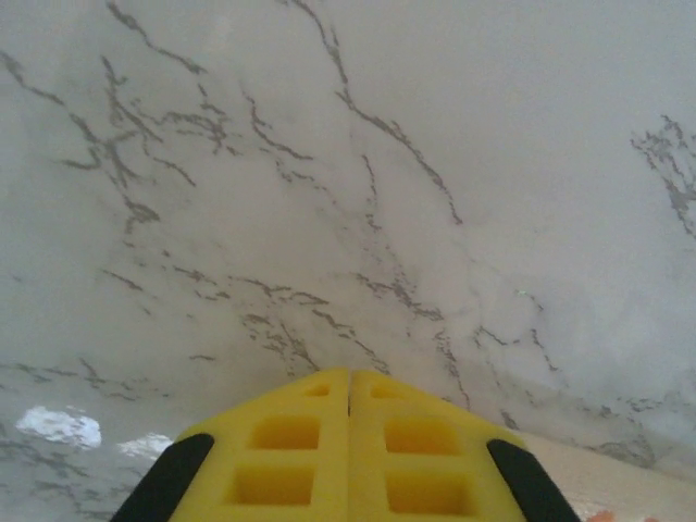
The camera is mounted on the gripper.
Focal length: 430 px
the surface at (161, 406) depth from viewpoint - 85 millimetres
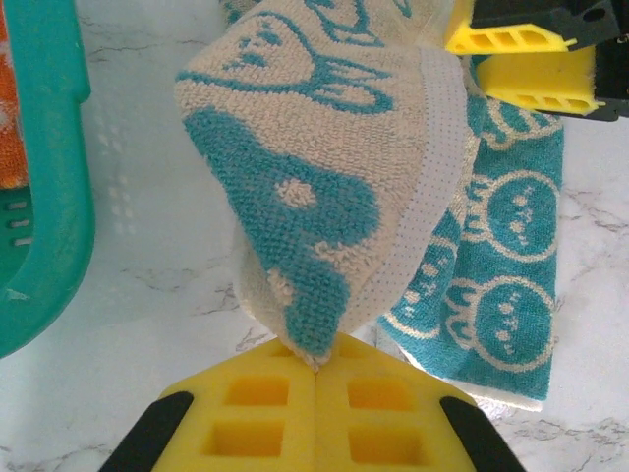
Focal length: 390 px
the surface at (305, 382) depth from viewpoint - 70 millimetres
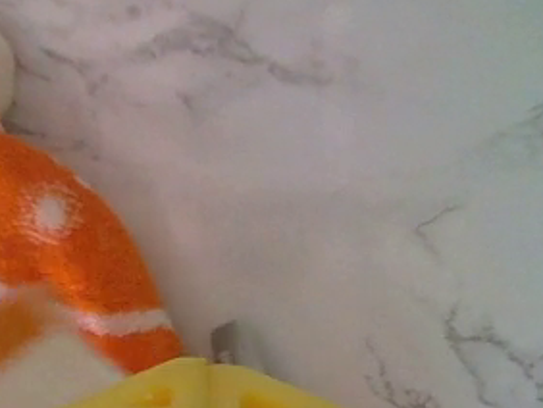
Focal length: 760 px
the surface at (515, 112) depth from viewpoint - 218 millimetres
